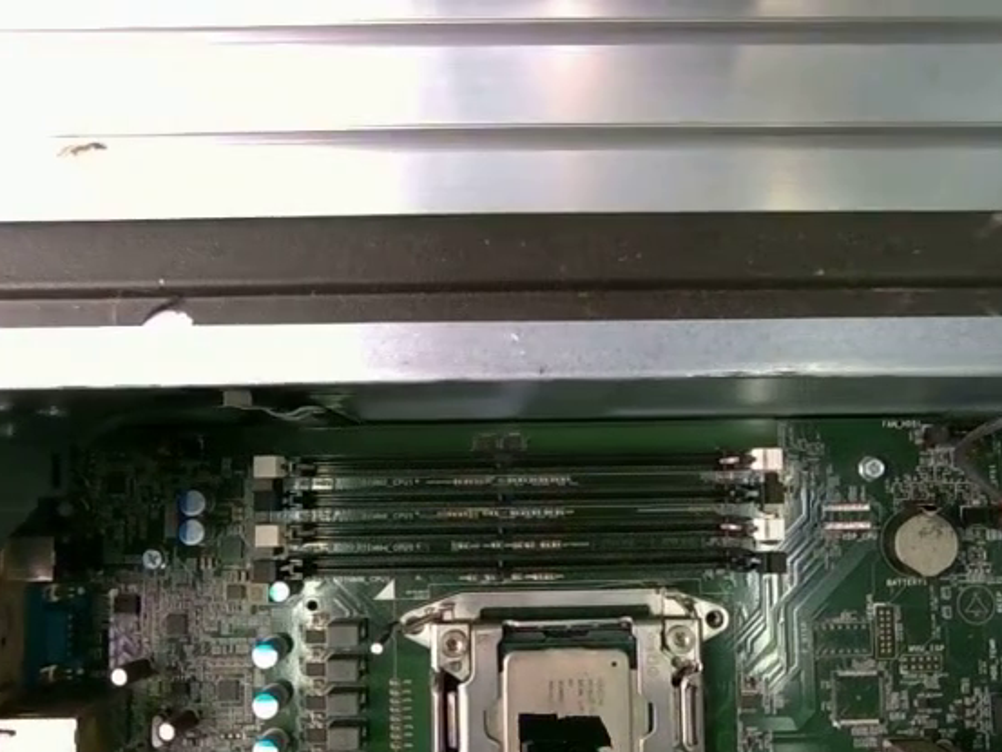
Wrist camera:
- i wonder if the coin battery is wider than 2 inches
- No
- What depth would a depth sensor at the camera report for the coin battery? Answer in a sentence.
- From where the picture was taken, the coin battery is about 8.7 inches away.
